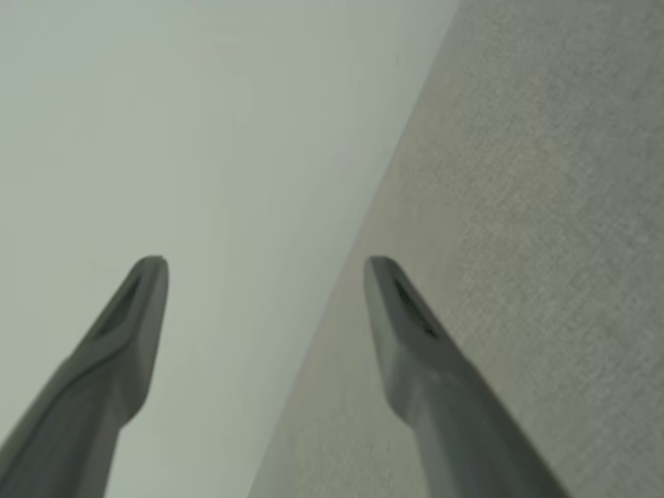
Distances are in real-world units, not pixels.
[request] From the spot at (80, 478), how far is the spot at (460, 493)? Reply in plain English.
[reply] The distance from the spot at (80, 478) to the spot at (460, 493) is 51 millimetres.
[request] Need depth of the spot at (80, 478) from the camera. Reply in plain English.
[reply] Relative to the camera, the spot at (80, 478) sits at a depth of 65 millimetres.
[request] the spot at (580, 331) further than 100 millimetres from cam
[reply] yes
[request] The spot at (564, 362) and the spot at (460, 493): which of them is farther from the lens? Reply in plain English.
[reply] For the spot at (564, 362) versus the spot at (460, 493), the deeper object is the spot at (564, 362).
[request] Work out how far the spot at (314, 308) is from the camera's viewpoint. Reply in plain English.
[reply] From the lens, the spot at (314, 308) is about 752 millimetres away.
[request] how far is it the spot at (4, 231) to the spot at (314, 308)
Reply in plain English.
[reply] distance from the spot at (4, 231) to the spot at (314, 308) is roughly 457 millimetres
[request] How far from the camera would you say the spot at (4, 231) is? Reply in plain English.
[reply] Measured from the camera, the spot at (4, 231) is 633 millimetres away.
